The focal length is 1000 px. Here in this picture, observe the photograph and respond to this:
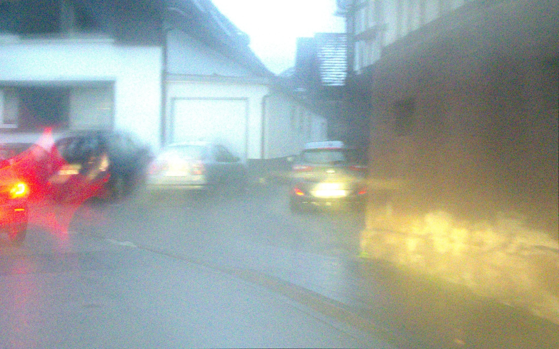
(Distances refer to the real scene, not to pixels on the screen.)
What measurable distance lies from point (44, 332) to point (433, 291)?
419 cm

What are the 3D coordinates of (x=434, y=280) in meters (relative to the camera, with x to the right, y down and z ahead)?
(1.70, 1.18, 10.80)

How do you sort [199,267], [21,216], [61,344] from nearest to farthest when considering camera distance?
[61,344]
[199,267]
[21,216]

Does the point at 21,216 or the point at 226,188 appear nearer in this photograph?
the point at 21,216

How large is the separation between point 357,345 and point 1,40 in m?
24.2

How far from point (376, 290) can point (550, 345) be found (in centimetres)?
302

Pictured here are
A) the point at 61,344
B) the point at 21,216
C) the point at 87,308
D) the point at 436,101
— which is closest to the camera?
the point at 61,344

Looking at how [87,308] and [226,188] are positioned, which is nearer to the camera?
[87,308]

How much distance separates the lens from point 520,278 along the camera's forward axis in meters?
8.66

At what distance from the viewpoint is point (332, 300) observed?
9770 mm

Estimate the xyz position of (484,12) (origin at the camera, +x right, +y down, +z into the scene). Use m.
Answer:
(2.02, -1.53, 9.74)

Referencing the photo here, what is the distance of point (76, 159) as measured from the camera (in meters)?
24.2

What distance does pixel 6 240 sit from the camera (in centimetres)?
1472

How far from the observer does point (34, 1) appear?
29.7 m

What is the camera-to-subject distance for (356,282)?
34.7 feet

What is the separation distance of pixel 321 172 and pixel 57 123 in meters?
11.6

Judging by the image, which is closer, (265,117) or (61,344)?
(61,344)

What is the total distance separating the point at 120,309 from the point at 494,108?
4083 millimetres

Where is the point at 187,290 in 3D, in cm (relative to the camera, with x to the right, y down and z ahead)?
(-98, 130, 1088)

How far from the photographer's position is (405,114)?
1226 centimetres

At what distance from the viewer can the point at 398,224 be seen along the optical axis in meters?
12.4

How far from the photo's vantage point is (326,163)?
68.3 ft

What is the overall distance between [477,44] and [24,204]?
7.87m
